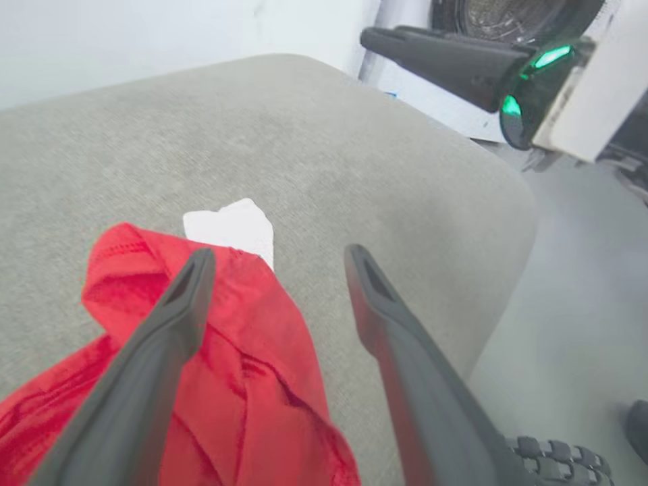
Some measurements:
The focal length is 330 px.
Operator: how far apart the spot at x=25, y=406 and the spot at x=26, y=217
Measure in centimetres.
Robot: around 12.5 centimetres
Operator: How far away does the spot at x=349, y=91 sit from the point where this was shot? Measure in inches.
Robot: around 17.7 inches
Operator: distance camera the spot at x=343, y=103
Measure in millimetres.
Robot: around 423 millimetres
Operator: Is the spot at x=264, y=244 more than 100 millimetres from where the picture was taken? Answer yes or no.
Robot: yes
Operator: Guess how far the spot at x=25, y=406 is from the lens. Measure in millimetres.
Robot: around 145 millimetres
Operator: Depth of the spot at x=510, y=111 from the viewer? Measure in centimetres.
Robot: around 14.9 centimetres
